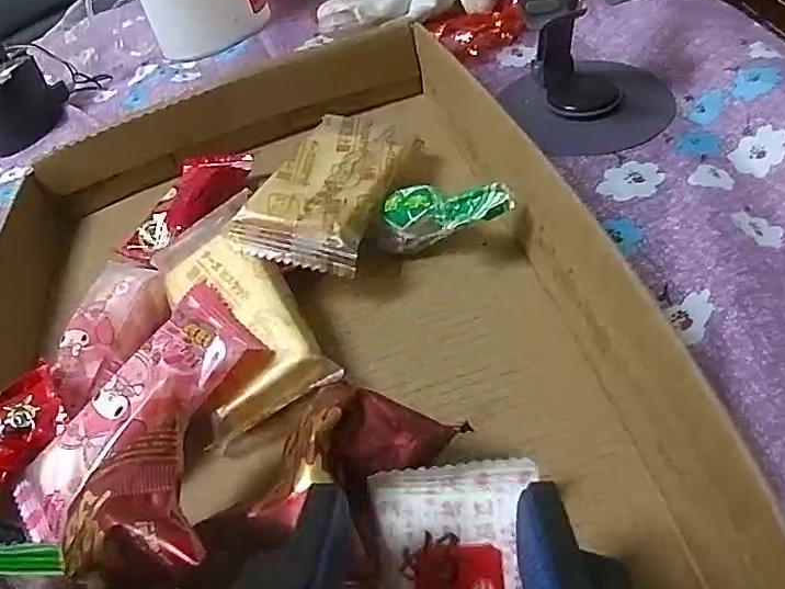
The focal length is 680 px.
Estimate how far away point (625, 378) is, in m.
0.170
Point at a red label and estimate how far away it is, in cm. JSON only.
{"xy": [459, 581], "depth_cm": 13.5}
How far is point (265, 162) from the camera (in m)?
0.299
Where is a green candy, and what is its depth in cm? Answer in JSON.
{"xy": [417, 215], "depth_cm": 22.0}
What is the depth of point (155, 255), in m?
0.232
